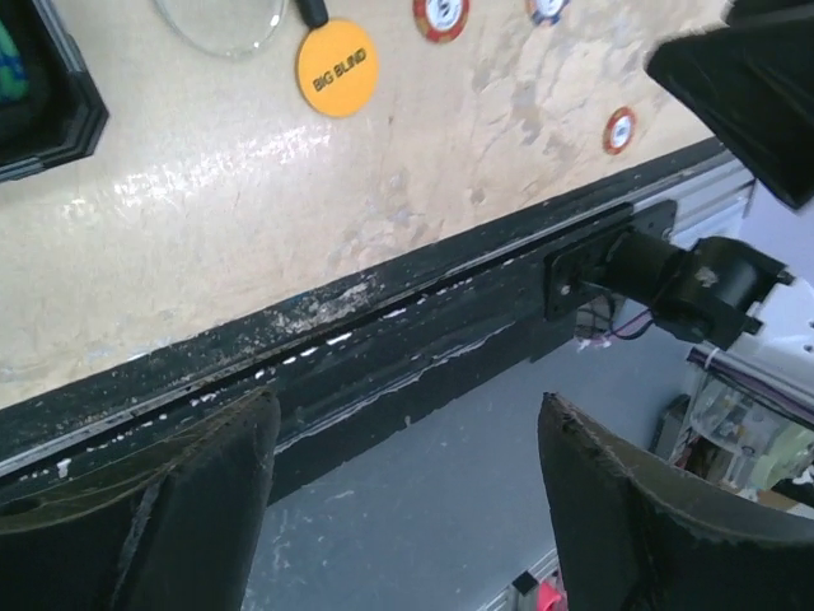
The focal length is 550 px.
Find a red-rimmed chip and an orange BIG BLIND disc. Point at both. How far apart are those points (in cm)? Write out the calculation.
Red-rimmed chip: pixel (618, 133), depth ≈ 47.5 cm
Orange BIG BLIND disc: pixel (337, 56), depth ≈ 28.4 cm
Difference in the image plane ≈ 21.1 cm
Depth difference = 47.5 − 28.4 = 19.1 cm
Distance = √(difference in the image plane² + depth difference²) = √(21.1² + 19.1²) = 28.5 cm
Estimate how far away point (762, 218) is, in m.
0.705
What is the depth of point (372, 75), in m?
0.302
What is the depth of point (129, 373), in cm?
28.9
